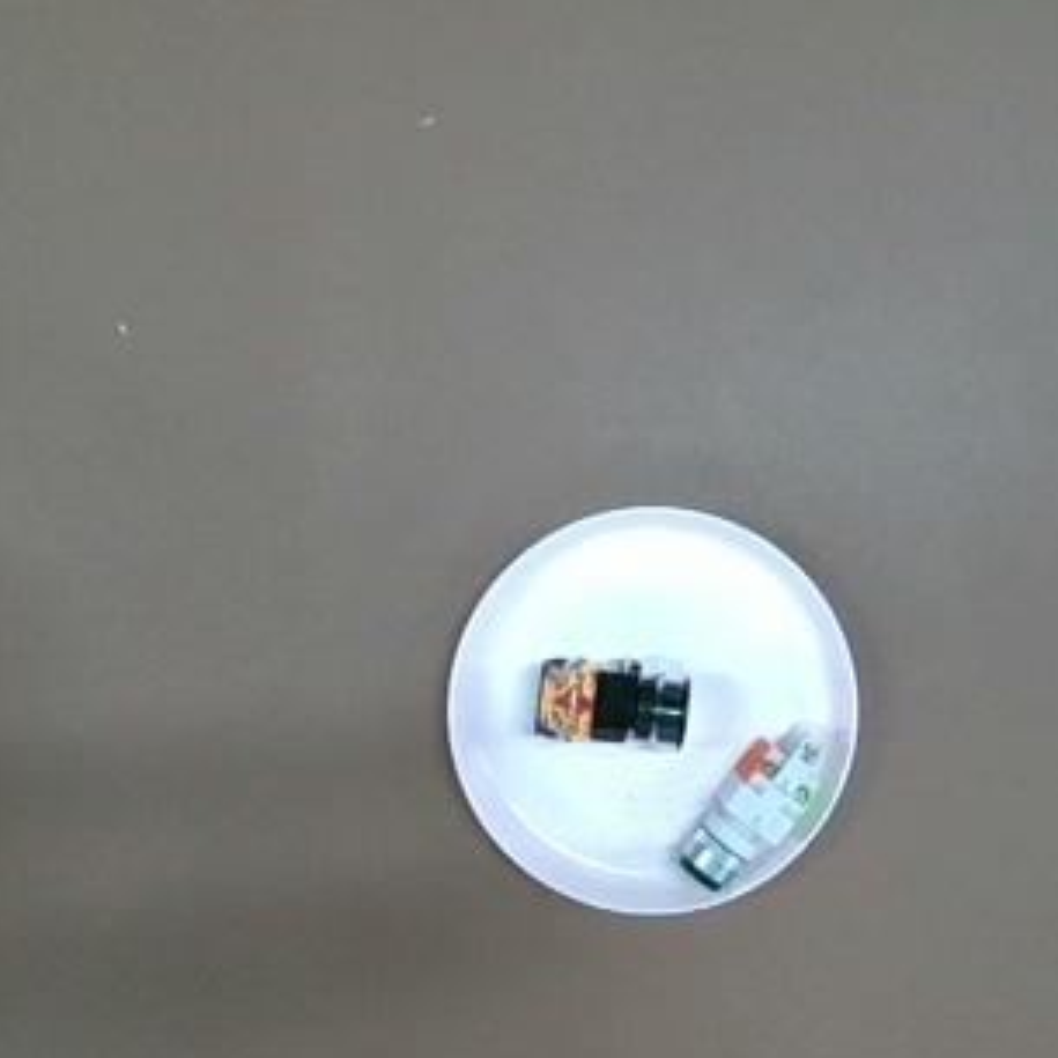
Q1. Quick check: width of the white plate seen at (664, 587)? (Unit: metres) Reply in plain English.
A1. The width across the white plate seen at (664, 587) works out to 0.184m.

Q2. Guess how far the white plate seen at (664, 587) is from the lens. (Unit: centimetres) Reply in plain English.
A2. The camera is separated from the white plate seen at (664, 587) by 61.6cm.

